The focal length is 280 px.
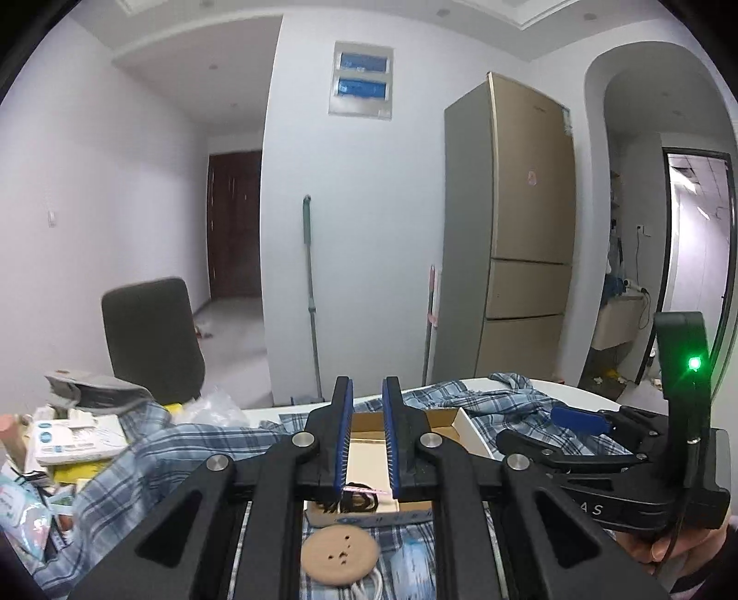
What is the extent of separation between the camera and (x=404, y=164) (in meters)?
1.299

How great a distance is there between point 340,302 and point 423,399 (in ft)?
3.164

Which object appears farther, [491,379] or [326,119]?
[326,119]

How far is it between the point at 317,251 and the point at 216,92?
2234 mm

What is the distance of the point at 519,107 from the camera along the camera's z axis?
827 millimetres

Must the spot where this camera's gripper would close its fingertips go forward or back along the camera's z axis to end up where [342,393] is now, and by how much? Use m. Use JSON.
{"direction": "back", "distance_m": 0.025}

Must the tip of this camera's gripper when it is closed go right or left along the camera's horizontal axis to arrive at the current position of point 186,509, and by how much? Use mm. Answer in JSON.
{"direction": "left", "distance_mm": 46}

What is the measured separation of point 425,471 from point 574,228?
4.709 feet

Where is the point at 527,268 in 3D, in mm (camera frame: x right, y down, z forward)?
(665, -182, 1047)

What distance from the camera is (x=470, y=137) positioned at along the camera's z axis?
103.5 cm

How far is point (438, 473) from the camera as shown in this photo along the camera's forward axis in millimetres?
66

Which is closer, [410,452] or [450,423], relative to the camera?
[410,452]

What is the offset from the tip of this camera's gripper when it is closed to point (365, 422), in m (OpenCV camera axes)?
(-0.005, 0.136, 0.286)

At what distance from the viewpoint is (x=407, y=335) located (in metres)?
1.561

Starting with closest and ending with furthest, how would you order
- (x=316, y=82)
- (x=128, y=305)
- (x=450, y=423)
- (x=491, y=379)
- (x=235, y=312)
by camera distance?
(x=450, y=423)
(x=491, y=379)
(x=128, y=305)
(x=316, y=82)
(x=235, y=312)

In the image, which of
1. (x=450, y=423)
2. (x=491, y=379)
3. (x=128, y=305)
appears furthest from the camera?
(x=128, y=305)

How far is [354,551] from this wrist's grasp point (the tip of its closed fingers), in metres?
0.213

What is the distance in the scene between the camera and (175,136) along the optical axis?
2.042 metres

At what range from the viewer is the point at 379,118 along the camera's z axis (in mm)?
1201

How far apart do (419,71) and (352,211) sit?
940 millimetres

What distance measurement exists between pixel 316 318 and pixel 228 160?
3279mm

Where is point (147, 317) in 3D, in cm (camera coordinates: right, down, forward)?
(-74.1, 2.0, 73.8)

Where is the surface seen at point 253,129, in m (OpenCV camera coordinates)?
(-1.579, -2.510, 3.072)

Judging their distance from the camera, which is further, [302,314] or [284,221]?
[302,314]

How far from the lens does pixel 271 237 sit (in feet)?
4.179

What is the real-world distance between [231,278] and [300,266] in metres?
2.875

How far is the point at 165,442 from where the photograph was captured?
0.793ft
